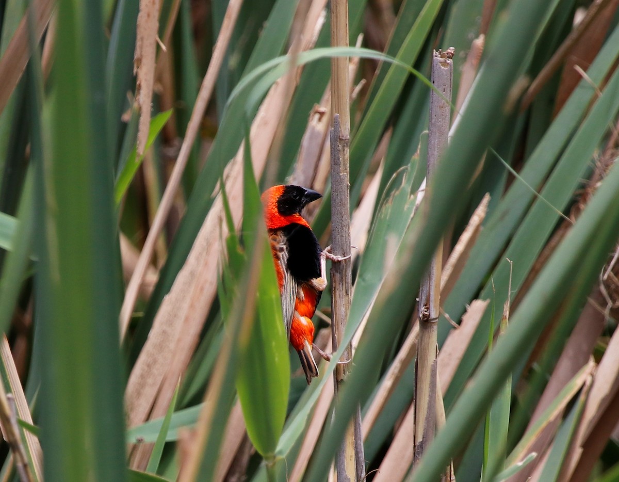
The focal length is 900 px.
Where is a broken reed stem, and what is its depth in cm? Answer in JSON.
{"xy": [436, 262], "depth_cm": 46.5}
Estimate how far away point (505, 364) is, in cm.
31.6
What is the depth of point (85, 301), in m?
0.31
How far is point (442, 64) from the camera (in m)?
0.45
